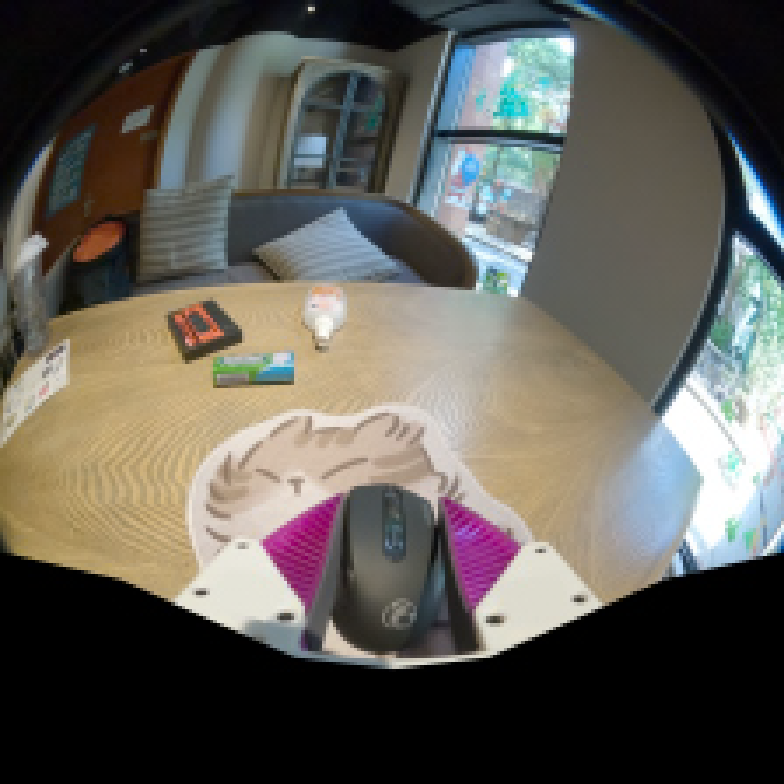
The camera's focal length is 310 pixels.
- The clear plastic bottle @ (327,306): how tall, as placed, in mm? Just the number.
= 26
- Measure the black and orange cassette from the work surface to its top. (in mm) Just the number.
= 17
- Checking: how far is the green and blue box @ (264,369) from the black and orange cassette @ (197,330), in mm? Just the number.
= 129
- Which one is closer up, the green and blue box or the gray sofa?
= green and blue box
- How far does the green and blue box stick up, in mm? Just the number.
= 23
